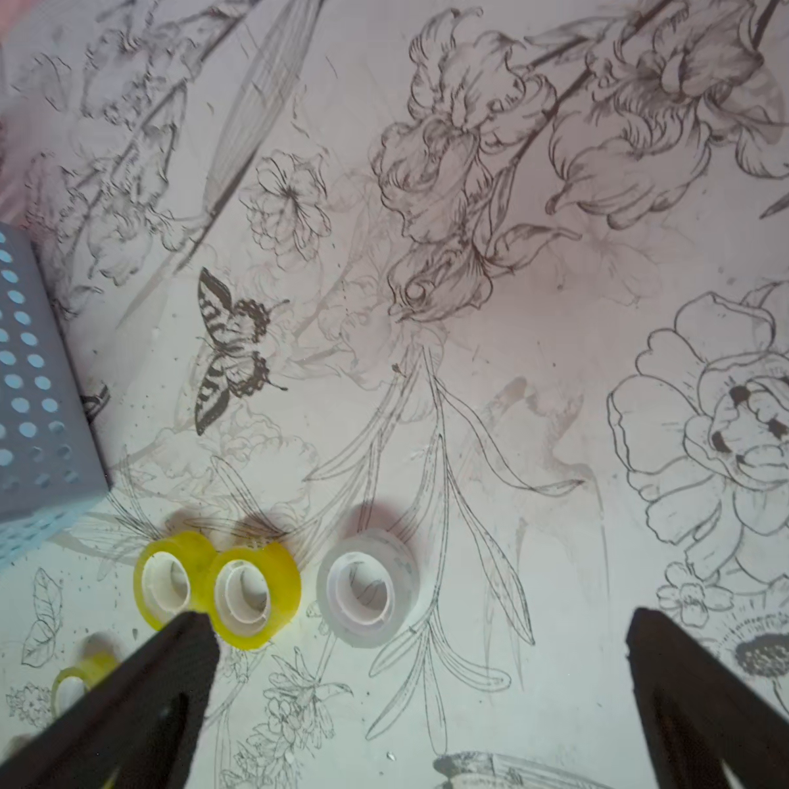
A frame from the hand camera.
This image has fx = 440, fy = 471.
Along the approach direction, how far must the gripper still advance to reach the yellow roll at <173, 565>?
=> 12.9 cm
how far ahead along the gripper direction is the tape roll at <366, 582>
=> 9.9 cm
Relative to the gripper, how far over to the left or right is the tape roll at <366, 582>?
=> left: 2.9 cm
how far is the yellow roll at <173, 565> off the gripper centerline, left or right?
=> left: 14.9 cm
